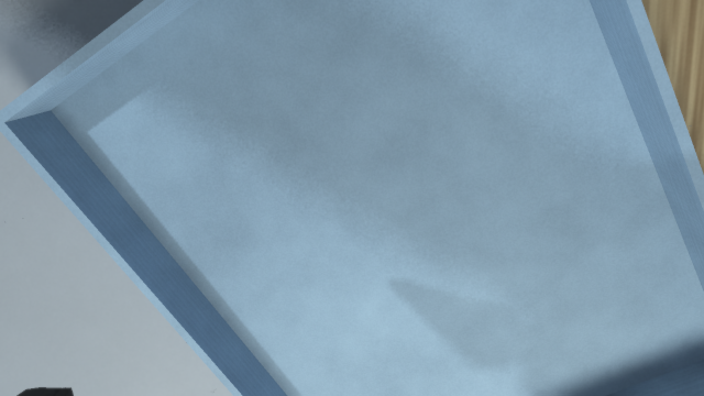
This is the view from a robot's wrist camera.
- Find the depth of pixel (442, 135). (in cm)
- Approximately 17.5 cm
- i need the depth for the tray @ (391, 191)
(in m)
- Approximately 0.185 m
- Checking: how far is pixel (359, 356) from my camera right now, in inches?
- Approximately 8.5 in
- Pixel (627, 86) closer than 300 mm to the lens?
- Yes
